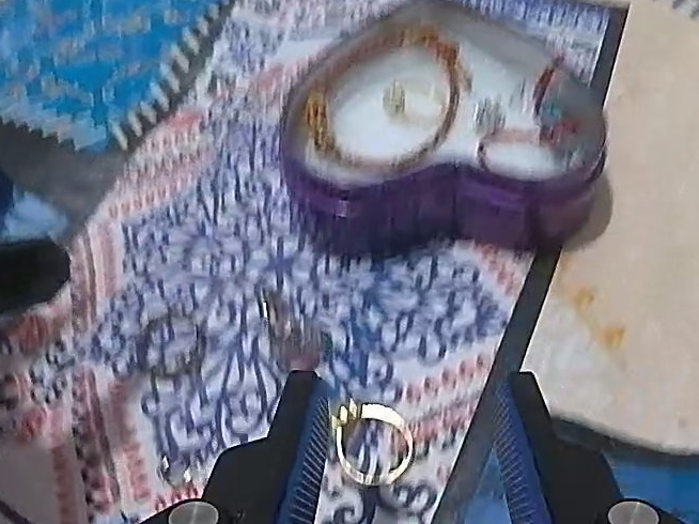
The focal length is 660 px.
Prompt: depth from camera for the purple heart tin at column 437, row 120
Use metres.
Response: 0.211 m

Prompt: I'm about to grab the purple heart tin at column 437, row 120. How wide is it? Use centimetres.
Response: 9.9 cm

